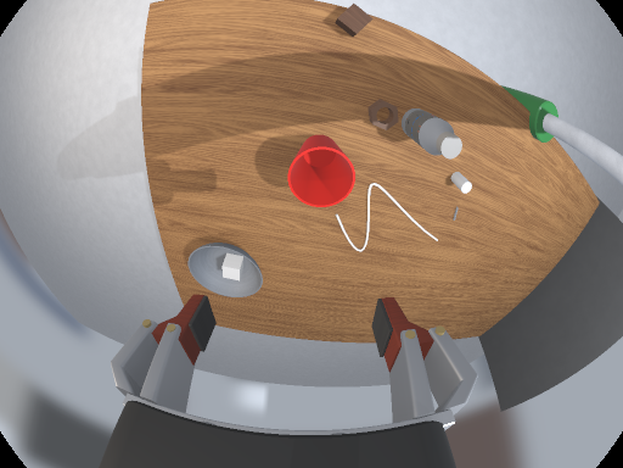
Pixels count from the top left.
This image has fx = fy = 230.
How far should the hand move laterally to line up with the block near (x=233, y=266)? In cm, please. left 15.0 centimetres
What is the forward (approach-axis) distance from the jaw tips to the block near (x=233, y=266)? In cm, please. 29.7 centimetres
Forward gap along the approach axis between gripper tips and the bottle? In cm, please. 17.1 centimetres
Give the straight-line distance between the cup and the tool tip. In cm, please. 26.1 centimetres
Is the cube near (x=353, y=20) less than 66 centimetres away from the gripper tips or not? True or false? true
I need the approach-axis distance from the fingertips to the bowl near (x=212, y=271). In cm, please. 33.5 centimetres
